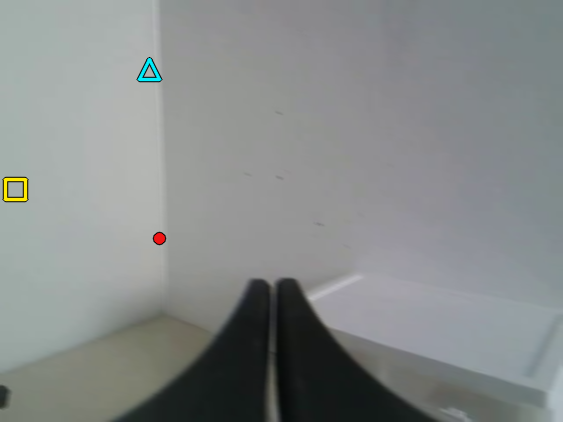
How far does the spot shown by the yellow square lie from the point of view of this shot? About 0.872 meters
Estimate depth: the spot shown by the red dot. About 1.168 meters
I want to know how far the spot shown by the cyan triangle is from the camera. About 1.075 meters
